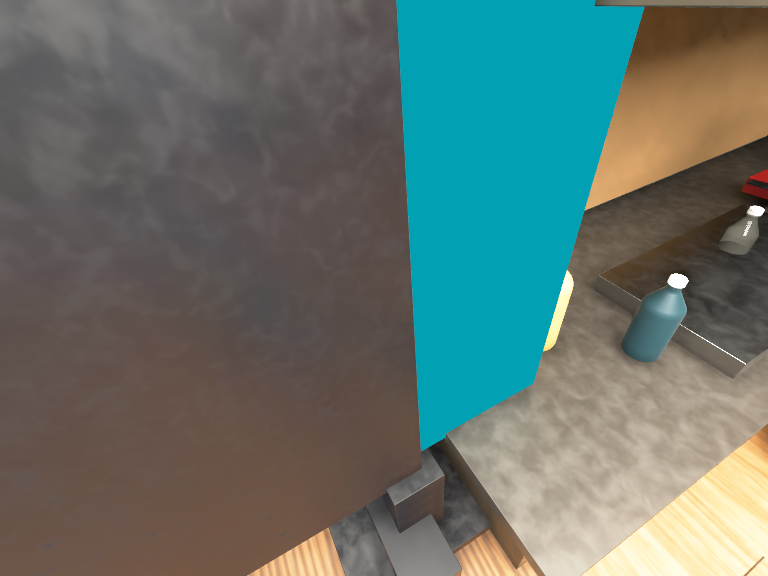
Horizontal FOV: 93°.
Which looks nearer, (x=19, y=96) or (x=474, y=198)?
(x=19, y=96)

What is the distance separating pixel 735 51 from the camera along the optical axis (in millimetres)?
1279

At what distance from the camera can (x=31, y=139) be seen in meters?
0.26

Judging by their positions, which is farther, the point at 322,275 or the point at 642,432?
the point at 642,432

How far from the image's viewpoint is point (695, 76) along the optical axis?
49.33 inches

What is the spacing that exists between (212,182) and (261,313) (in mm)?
160

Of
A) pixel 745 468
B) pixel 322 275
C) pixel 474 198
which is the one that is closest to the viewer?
pixel 322 275

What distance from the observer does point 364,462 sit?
74.7cm

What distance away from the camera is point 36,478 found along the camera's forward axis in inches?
16.13

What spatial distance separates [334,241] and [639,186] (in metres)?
1.55

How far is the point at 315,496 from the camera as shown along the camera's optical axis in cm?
73.1

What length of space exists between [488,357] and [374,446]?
0.953ft

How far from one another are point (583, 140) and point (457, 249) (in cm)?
23.6

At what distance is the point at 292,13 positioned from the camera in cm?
28.5

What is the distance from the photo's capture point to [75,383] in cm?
36.9

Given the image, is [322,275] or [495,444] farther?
[495,444]

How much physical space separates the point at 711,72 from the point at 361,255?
160.4 centimetres

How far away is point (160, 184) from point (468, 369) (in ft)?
2.02

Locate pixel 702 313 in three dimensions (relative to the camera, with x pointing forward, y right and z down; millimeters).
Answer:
(987, 856, 69)

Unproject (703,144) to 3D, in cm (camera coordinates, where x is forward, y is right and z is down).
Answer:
(152.2, 132.4, -59.5)

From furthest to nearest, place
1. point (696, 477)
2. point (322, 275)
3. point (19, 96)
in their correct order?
point (696, 477)
point (322, 275)
point (19, 96)

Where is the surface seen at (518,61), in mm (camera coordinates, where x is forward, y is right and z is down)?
(403, 148, -249)

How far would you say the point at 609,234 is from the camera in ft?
4.58
